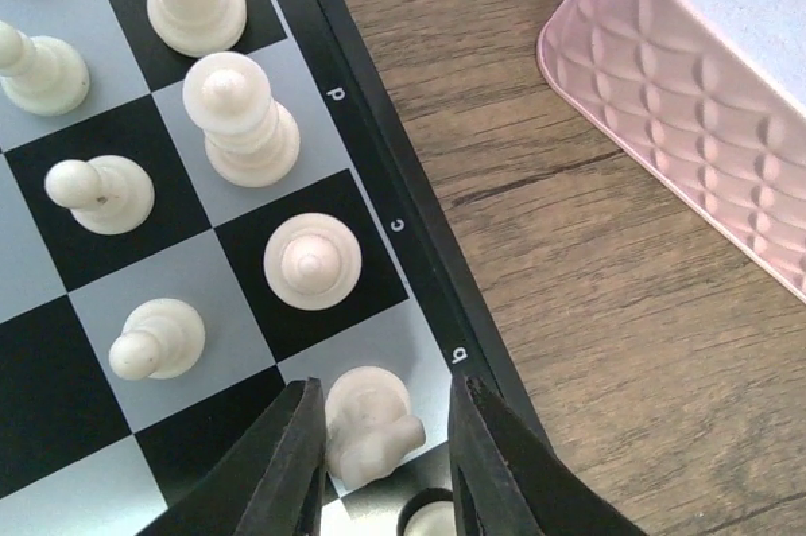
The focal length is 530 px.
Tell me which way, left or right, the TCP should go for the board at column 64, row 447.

left

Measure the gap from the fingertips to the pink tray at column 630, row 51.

about 88 mm

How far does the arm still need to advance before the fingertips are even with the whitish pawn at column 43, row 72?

about 30 mm

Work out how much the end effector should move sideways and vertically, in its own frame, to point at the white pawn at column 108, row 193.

left 51 mm / up 35 mm

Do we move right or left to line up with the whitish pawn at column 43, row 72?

left

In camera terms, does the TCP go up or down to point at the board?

down

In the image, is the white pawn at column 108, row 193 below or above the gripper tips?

above

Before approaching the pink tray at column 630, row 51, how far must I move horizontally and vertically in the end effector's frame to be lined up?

right 51 mm / up 57 mm

